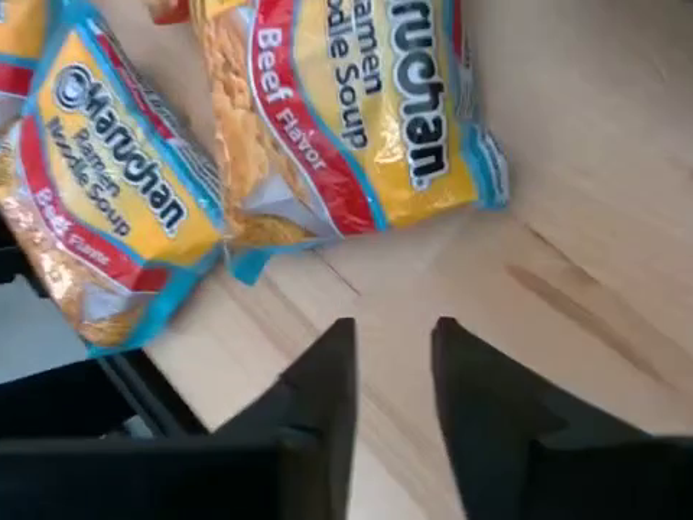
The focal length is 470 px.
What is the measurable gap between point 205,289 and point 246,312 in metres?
0.029

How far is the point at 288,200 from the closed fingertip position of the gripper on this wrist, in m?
0.086

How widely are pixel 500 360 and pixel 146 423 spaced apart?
0.822 feet

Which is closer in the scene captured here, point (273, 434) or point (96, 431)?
point (273, 434)

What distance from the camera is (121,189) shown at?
0.713 ft

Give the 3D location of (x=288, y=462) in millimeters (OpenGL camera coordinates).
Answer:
(-4, -15, -36)

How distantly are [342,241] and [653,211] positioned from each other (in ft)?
0.396

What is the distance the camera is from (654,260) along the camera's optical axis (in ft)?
0.516

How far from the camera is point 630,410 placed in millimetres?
164

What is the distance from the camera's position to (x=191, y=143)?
0.751ft

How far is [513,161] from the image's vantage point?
0.176 m

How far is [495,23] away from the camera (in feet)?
0.572

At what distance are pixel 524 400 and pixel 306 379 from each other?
0.033 m

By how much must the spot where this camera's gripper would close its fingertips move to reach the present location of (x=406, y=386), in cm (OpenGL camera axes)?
(1.2, -3.6, -9.6)

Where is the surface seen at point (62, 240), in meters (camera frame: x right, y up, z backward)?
(-0.138, 0.009, -0.231)

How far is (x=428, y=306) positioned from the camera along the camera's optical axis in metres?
0.197

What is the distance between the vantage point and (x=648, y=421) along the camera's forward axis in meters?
0.162

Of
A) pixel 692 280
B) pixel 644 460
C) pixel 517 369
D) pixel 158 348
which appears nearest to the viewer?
pixel 644 460

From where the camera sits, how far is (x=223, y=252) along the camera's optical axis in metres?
0.240

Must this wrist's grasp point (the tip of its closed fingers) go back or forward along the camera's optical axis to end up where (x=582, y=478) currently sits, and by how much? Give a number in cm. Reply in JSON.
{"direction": "back", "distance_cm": 5.9}

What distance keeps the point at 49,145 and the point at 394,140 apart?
0.586ft

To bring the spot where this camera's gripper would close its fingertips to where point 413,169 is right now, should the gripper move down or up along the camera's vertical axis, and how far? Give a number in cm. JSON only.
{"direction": "up", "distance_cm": 4.8}

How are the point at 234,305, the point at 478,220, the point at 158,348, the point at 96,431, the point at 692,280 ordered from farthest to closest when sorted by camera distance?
the point at 96,431, the point at 158,348, the point at 234,305, the point at 478,220, the point at 692,280

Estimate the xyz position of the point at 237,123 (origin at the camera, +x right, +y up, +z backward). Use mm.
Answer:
(-40, 50, -174)

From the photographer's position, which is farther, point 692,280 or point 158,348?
point 158,348

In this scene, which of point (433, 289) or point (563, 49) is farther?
point (433, 289)

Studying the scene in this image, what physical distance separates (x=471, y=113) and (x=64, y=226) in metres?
0.195
